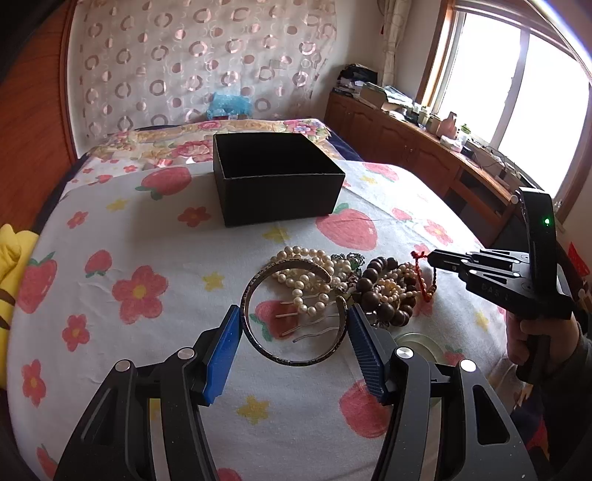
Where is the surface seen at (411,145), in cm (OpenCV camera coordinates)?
(77.6, -71.4, 126.5)

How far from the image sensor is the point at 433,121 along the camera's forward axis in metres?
1.31

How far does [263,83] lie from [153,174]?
1.92 metres

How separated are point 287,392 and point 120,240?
0.21 metres

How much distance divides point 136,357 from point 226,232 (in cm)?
14.5

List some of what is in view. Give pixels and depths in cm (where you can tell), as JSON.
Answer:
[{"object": "yellow cloth", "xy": [11, 266]}, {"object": "open black box", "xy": [274, 178], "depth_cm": 20.0}, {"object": "silver cuff bangle", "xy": [292, 361]}, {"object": "wooden cabinet", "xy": [407, 148], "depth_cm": 130.3}, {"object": "metal hair fork", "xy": [311, 322], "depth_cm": 17.1}]

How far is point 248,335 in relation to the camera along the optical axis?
0.361ft

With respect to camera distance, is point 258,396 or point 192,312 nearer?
point 258,396

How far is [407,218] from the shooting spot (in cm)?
30.4

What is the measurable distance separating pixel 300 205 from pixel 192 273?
12.9cm

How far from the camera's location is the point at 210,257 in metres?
0.20

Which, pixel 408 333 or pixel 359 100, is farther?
pixel 359 100

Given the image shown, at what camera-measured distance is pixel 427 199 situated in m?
0.37

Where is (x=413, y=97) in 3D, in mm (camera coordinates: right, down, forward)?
(1032, -1344, 1452)

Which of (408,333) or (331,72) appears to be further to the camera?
(331,72)

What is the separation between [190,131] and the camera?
3.440 feet

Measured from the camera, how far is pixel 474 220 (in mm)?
1002

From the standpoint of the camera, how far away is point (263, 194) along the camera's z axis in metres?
0.21
